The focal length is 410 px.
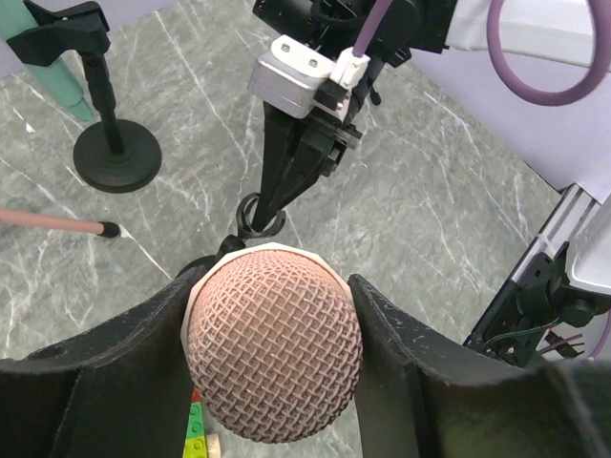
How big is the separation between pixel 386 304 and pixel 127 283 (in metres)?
0.450

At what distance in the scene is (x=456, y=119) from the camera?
756 mm

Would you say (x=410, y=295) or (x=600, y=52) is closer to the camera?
(x=600, y=52)

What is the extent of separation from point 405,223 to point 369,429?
0.549 metres

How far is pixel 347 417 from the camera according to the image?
1.625 feet

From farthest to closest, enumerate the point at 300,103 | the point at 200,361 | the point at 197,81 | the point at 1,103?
the point at 197,81 → the point at 1,103 → the point at 300,103 → the point at 200,361

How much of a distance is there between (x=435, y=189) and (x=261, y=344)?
0.626m

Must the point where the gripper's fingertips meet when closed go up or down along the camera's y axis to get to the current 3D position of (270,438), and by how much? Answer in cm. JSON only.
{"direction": "down", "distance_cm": 3.3}

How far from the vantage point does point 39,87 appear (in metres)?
0.560

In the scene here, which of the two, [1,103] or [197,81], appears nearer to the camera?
[1,103]

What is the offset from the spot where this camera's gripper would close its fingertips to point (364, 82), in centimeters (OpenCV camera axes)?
(5.8, -14.0, 19.4)

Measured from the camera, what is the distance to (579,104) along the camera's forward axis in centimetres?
68.1

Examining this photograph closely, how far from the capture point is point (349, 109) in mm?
335

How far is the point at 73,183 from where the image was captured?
1.703ft

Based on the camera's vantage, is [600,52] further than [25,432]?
Yes

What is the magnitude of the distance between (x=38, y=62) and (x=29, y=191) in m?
0.201

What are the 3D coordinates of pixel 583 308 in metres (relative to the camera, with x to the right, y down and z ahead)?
(0.338, 0.097, 0.504)

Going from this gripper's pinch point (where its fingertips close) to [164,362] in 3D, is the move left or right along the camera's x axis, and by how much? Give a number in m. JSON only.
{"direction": "left", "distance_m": 0.023}

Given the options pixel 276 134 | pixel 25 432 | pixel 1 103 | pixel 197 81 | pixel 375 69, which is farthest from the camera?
pixel 197 81

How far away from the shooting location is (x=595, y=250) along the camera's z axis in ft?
1.453

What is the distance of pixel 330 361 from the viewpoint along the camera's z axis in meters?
0.101

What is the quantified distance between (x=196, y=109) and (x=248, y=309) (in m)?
0.572

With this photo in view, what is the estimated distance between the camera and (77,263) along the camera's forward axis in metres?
0.482

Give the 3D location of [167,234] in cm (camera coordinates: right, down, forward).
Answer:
(-17.8, 0.7, 52.7)

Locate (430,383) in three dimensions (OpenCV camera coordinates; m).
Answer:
(0.018, 0.023, 0.061)

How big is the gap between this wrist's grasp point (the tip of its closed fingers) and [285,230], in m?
0.426

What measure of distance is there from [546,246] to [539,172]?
17.2 centimetres
